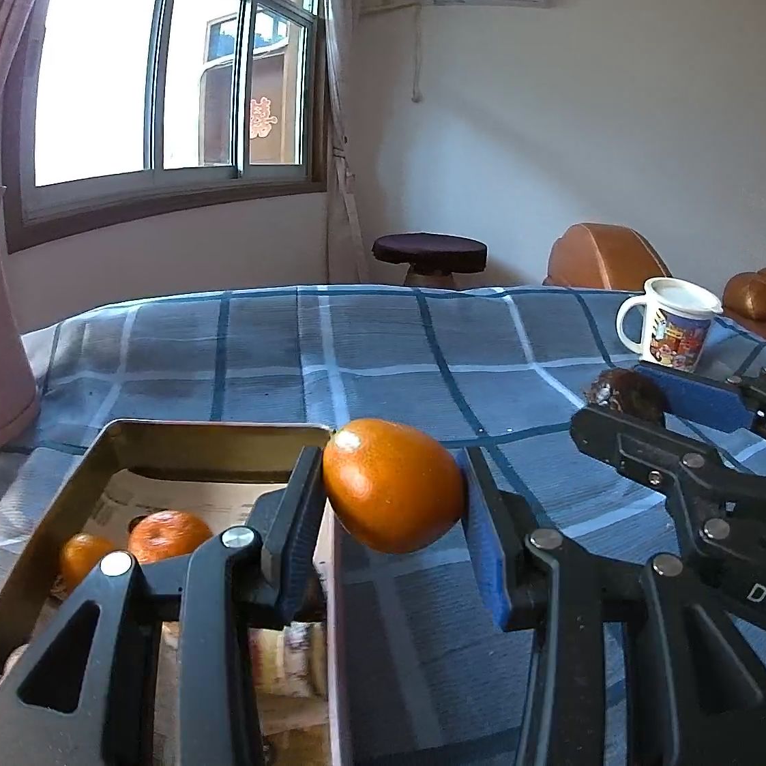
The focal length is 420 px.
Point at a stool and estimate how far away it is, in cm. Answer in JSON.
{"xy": [428, 255], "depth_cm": 209.4}
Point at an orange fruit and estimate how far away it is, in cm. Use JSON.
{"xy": [392, 485], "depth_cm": 9.7}
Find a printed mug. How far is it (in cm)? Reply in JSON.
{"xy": [674, 327], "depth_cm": 37.6}
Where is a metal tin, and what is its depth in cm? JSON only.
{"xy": [220, 429], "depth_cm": 23.4}
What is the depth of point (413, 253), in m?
2.091
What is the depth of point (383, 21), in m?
2.103
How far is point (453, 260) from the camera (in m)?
2.113
